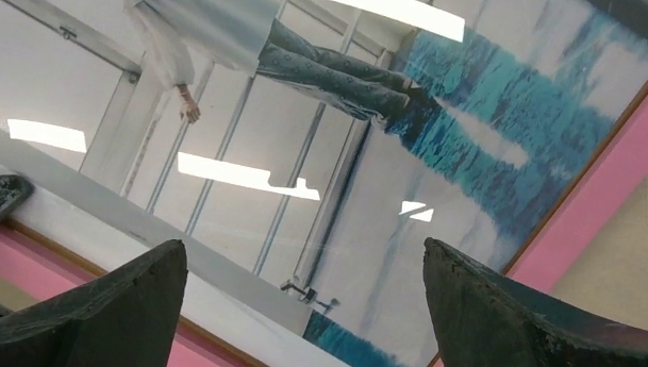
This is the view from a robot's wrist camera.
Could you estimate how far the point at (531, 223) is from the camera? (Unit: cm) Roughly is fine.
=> It's roughly 24 cm from the lens.
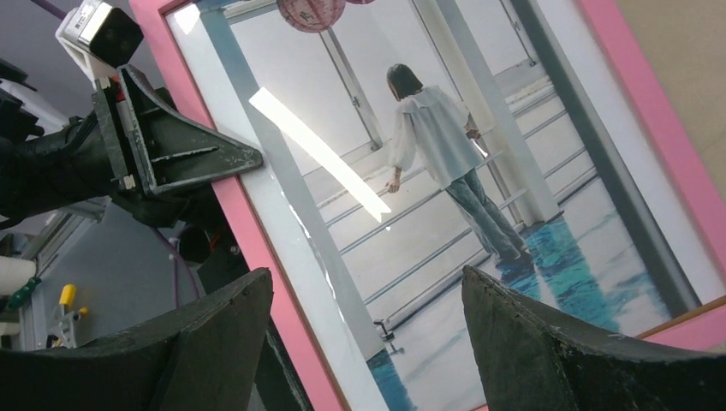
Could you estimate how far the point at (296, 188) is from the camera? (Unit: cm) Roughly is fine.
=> It's roughly 30 cm from the lens.
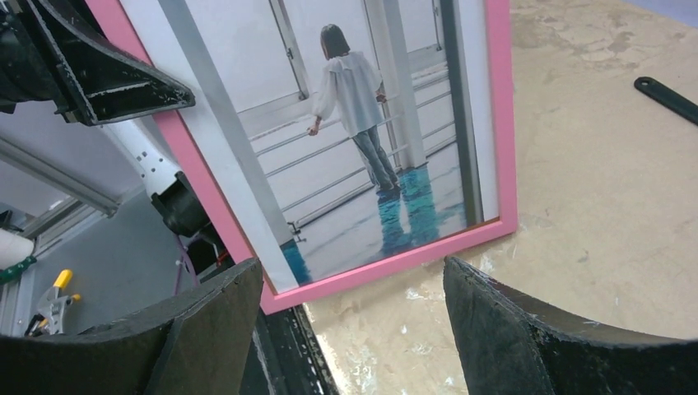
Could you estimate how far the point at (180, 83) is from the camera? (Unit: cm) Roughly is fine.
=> It's roughly 29 cm from the lens.
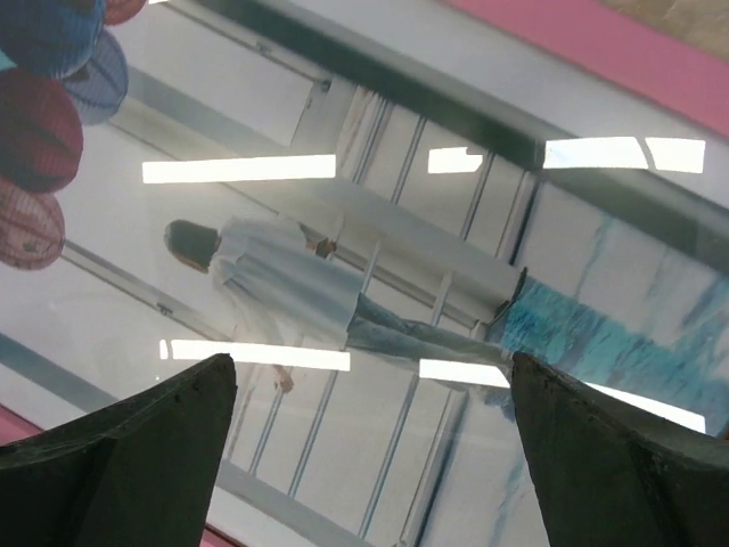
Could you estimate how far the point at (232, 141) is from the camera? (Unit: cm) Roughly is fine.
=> It's roughly 23 cm from the lens.
